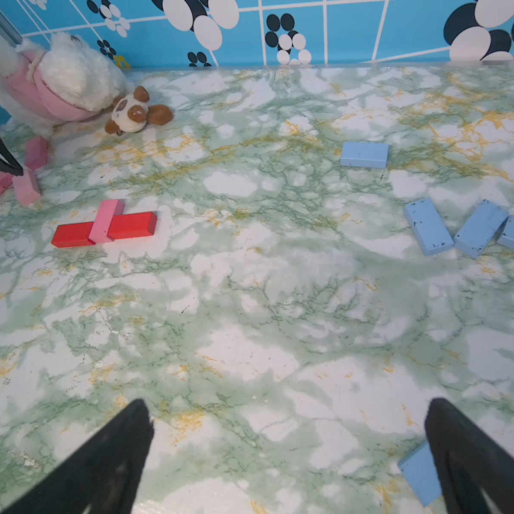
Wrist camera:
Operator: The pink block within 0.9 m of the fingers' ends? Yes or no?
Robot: Yes.
